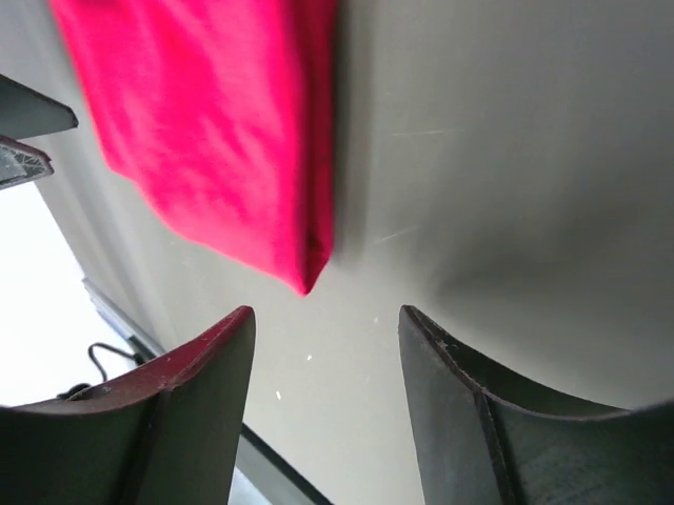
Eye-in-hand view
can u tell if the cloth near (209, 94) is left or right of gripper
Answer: left
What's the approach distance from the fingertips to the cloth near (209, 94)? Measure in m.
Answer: 0.059
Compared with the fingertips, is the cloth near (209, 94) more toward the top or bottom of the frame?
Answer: top
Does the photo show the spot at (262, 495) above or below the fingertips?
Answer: below
